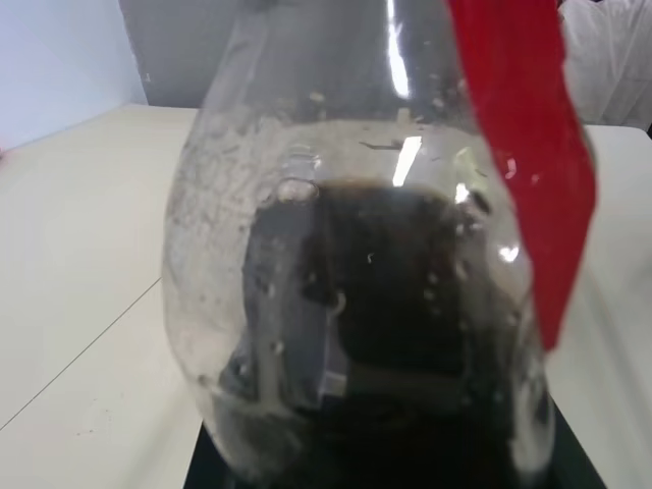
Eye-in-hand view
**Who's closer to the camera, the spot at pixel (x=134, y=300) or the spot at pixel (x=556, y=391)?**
the spot at pixel (x=556, y=391)

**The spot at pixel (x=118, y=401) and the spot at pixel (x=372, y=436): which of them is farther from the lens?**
the spot at pixel (x=118, y=401)

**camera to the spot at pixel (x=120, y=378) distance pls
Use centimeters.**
25.1 centimeters

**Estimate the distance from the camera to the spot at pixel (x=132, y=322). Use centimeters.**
29.3 centimeters

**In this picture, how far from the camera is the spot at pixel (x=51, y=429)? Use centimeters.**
22.5 centimeters

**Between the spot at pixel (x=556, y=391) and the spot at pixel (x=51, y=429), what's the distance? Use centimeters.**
28.5 centimeters

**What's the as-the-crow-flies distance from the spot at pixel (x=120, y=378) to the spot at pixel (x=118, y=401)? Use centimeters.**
1.8 centimeters

